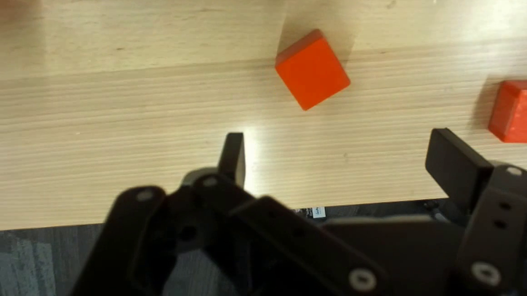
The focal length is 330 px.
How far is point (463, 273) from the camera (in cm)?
6.9
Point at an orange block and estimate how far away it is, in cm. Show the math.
Location: (307, 66)
Endpoints: (294, 43), (327, 97)
Size in pixels = sqrt((327 - 294)**2 + (97 - 43)**2) = 63 px
Physical size ~ 4.3 cm
Distance = focal length * physical size / size in pixels = 330 * 4.3 / 63 = 22.5 cm
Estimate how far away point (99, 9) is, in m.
0.228
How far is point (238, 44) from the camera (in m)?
0.232
